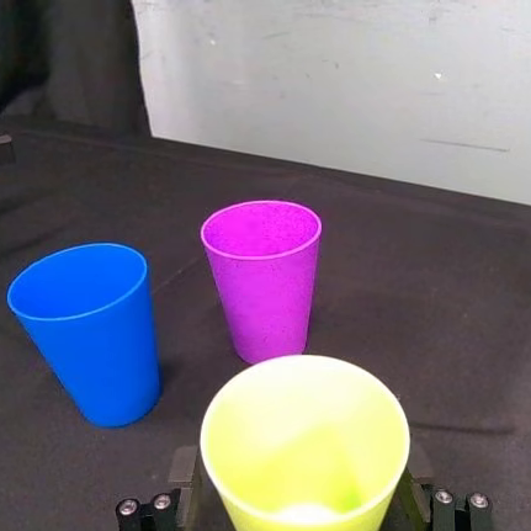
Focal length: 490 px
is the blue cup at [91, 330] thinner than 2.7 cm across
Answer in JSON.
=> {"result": false}
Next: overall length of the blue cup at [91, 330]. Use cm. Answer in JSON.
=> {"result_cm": 9.4}
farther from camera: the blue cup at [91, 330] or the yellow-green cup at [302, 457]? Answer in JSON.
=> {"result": "blue cup"}
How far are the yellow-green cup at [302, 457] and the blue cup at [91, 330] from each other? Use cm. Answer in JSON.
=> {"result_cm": 10.4}
